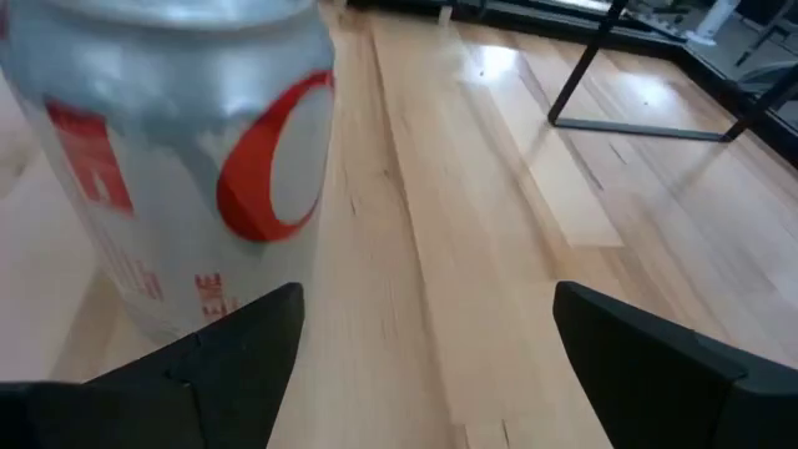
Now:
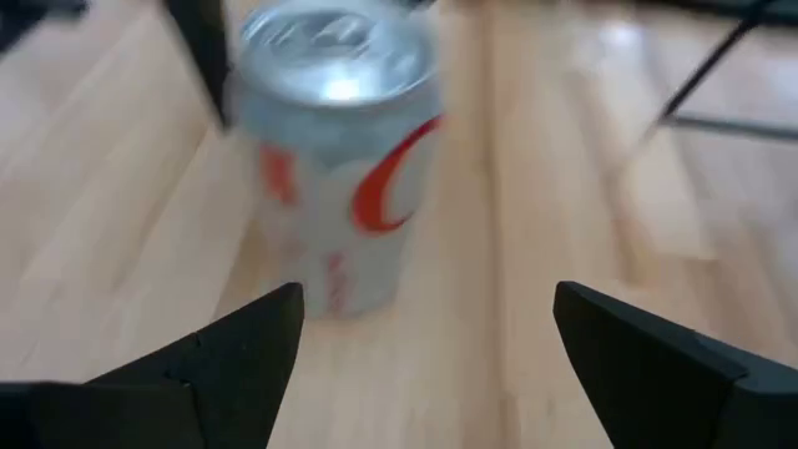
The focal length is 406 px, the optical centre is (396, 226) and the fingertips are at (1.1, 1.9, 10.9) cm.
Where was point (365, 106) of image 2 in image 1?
[220, 28]
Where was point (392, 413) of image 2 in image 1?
out of view
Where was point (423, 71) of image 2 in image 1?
out of view
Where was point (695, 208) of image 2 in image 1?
[594, 201]
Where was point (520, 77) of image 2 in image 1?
[411, 91]
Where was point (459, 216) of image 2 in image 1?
[368, 227]
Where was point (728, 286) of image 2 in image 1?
[640, 270]
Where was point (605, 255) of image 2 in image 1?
[525, 254]
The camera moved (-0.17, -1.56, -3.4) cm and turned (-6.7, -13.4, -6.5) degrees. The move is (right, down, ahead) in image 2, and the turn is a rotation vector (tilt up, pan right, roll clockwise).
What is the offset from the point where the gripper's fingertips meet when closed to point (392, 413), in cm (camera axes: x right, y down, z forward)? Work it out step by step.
Same point in image 1: out of view, so can't triangulate
Depth by eye: about 17.2 cm
Right of the camera = (x - centre x) * depth / focal length = (392 - 396) * 17.2 / 406 = -0.2 cm
Down from the camera = (y - centre y) * depth / focal length = (413 - 226) * 17.2 / 406 = 7.9 cm
From the fingertips = (right, down, depth) - fingertips = (-0.2, 7.9, 17.2) - (1.1, 1.9, 10.9) = (-1.3, 6.0, 6.3) cm
Would the fingertips close on that exact spot? no
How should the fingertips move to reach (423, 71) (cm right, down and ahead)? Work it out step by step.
Same point in image 1: out of view, so can't triangulate
Depth by eye: about 10.3 cm
Right of the camera = (x - centre x) * depth / focal length = (423 - 396) * 10.3 / 406 = 0.7 cm
Down from the camera = (y - centre y) * depth / focal length = (71 - 226) * 10.3 / 406 = -3.9 cm
From the fingertips = (right, down, depth) - fingertips = (0.7, -3.9, 10.3) - (1.1, 1.9, 10.9) = (-0.4, -5.8, -0.6) cm
Would the fingertips close on that exact spot? no
